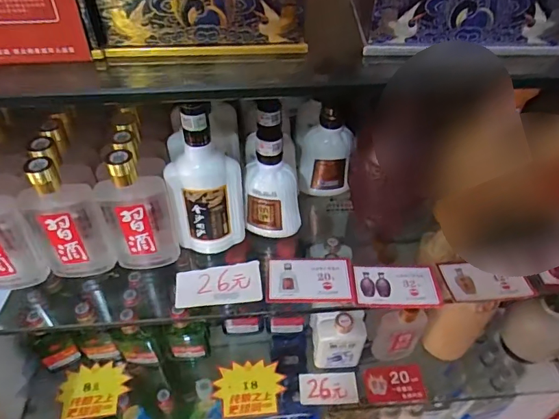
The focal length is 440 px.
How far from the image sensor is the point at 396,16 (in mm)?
262

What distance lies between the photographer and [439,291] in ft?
1.499

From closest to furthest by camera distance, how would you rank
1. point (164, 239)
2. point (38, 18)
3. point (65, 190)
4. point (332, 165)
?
point (38, 18) < point (65, 190) < point (164, 239) < point (332, 165)

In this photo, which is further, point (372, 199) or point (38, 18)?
point (372, 199)

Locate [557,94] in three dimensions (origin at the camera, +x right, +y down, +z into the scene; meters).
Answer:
(0.282, -0.116, 0.448)

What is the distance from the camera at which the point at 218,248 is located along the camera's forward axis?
1.623ft

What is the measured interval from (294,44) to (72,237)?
0.284 meters

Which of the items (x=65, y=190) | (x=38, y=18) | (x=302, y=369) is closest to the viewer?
(x=38, y=18)

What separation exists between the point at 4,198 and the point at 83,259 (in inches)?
3.62

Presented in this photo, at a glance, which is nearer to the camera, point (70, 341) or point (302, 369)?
point (70, 341)

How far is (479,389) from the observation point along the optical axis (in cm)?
84.8

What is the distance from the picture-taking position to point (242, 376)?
68.5 centimetres

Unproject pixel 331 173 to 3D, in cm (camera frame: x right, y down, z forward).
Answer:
(6.3, -4.3, 53.3)

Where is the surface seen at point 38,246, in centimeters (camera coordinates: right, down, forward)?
(-23.5, 3.6, 42.9)

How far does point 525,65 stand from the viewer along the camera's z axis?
301 millimetres

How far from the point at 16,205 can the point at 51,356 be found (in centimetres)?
35.7

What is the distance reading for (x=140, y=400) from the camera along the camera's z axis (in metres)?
0.879

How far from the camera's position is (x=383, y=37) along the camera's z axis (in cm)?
27.2

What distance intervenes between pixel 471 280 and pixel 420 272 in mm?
52

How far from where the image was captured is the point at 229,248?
1.625ft

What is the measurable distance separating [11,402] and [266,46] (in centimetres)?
63.3

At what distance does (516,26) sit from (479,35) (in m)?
0.021

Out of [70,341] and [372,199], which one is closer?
[372,199]
